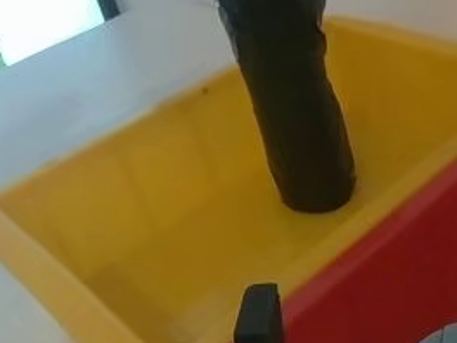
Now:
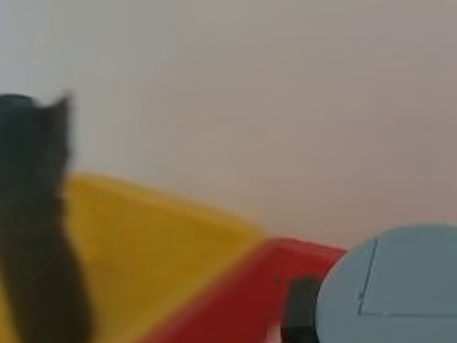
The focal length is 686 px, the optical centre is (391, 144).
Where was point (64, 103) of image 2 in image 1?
out of view
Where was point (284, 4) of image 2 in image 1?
out of view
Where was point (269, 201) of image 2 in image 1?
out of view
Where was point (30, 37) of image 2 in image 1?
out of view
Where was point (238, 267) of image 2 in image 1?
out of view
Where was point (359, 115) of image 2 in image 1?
out of view
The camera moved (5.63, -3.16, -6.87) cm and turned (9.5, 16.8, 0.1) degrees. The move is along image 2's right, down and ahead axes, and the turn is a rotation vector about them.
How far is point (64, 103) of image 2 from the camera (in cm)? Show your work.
Same point in image 1: out of view, so can't triangulate
Estimated depth ≈ 37.5 cm
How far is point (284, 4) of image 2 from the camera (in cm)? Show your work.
Same point in image 1: out of view, so can't triangulate
Estimated depth ≈ 45.4 cm
